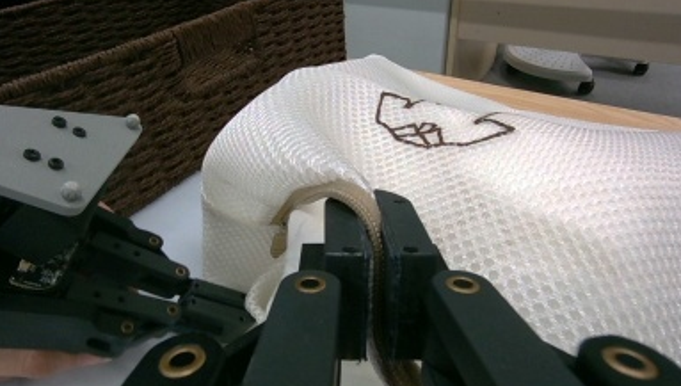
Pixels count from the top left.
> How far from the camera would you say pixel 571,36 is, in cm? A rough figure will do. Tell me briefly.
The camera is separated from pixel 571,36 by 119cm.
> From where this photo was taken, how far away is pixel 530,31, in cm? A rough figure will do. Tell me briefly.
The camera sees pixel 530,31 at a depth of 125cm.
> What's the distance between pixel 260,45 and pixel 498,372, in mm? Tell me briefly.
Pixel 260,45 and pixel 498,372 are 359mm apart.
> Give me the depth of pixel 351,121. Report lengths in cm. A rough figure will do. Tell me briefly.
From the viewpoint of this photo, pixel 351,121 is 17cm away.
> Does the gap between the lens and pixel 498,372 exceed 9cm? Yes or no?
No
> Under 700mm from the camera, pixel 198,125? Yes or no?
Yes
